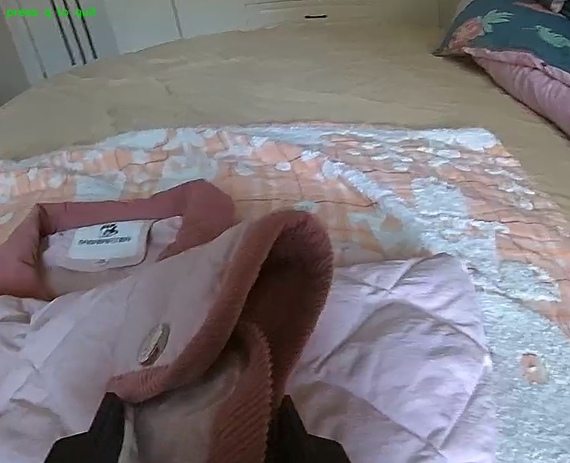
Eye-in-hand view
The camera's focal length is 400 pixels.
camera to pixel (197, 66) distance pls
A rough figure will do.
970 mm.

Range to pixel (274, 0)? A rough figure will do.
2127 mm.

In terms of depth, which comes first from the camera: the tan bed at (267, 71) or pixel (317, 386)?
Pixel (317, 386).

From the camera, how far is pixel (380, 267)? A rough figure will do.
250 mm.

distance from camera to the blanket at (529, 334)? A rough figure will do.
264 mm.

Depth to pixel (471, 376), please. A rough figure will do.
184 mm.

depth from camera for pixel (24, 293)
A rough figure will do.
279 mm.

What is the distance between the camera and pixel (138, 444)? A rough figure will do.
97 mm.

